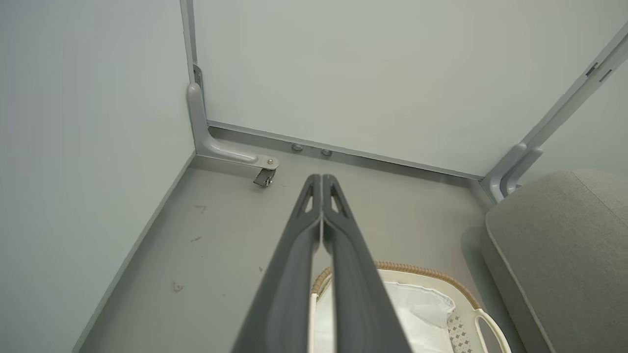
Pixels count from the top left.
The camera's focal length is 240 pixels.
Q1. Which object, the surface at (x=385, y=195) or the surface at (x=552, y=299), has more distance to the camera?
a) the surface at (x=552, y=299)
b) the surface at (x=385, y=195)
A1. b

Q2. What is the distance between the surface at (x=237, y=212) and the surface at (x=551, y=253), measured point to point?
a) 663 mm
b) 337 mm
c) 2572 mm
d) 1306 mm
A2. a

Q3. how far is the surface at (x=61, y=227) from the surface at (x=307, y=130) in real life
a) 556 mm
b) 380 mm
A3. a

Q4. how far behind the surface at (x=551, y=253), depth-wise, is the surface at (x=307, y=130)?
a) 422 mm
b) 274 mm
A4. b

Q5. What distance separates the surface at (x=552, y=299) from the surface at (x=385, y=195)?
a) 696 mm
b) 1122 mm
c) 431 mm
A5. c

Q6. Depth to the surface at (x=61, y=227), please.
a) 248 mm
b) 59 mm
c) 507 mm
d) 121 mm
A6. a

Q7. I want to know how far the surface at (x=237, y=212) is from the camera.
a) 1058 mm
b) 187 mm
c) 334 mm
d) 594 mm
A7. d

